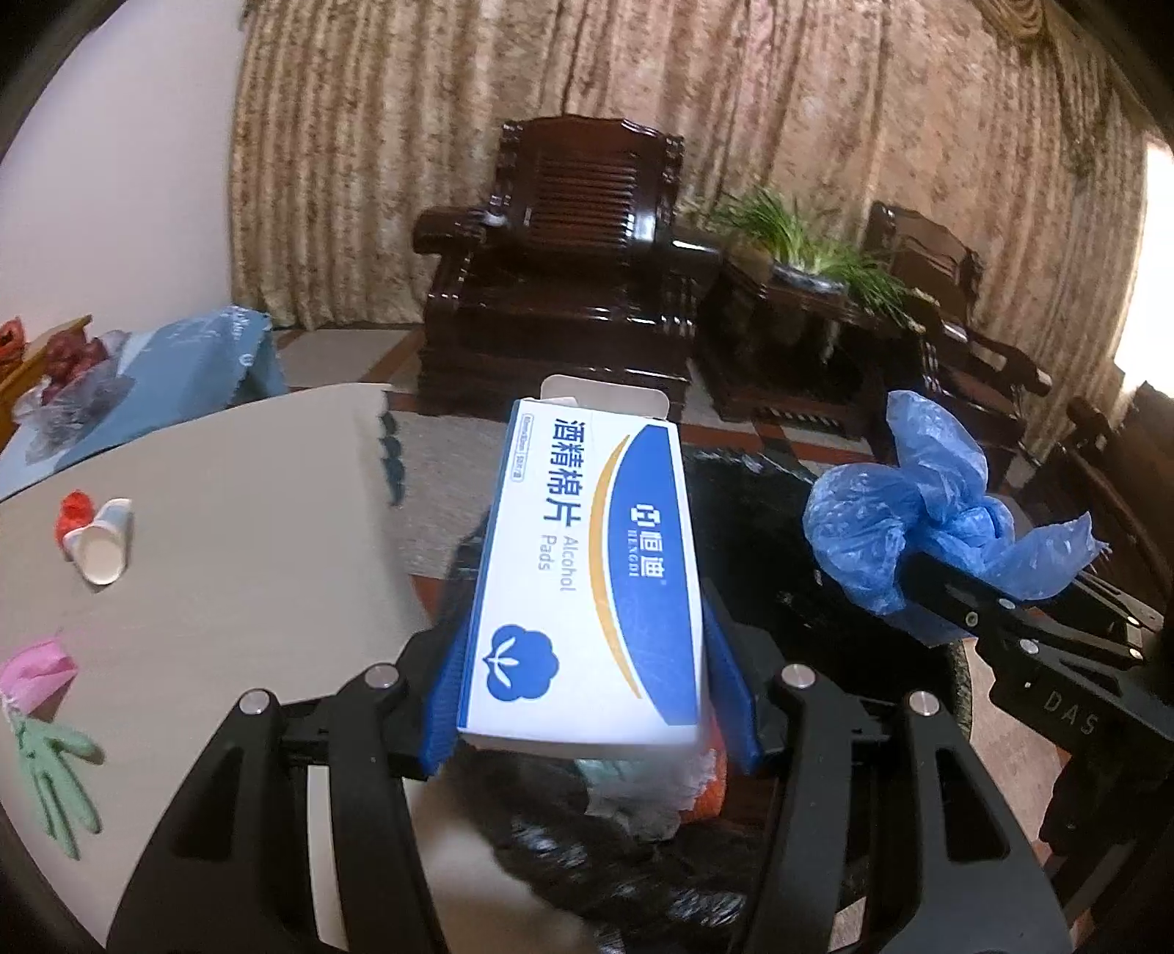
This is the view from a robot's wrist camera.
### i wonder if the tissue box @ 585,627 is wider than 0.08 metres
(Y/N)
N

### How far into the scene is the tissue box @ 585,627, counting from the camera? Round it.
Roughly 10 centimetres.

